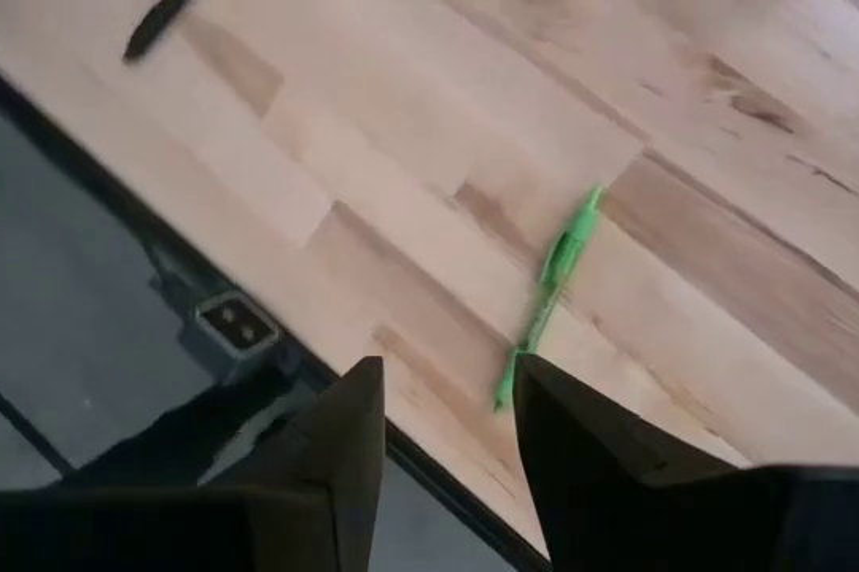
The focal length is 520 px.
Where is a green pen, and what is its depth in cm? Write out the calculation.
Location: (563, 256)
Edge pixels: (494, 401), (598, 185)
Apparent size = sqrt((598 - 494)^2 + (401 - 185)^2) = 240 px
Physical size: about 13.8 cm
Depth = focal length * physical size / apparent size = 520 * 13.8 / 240 = 29.9 cm
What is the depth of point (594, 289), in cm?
28.3
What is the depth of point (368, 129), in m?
0.30
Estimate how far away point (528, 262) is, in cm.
29.2
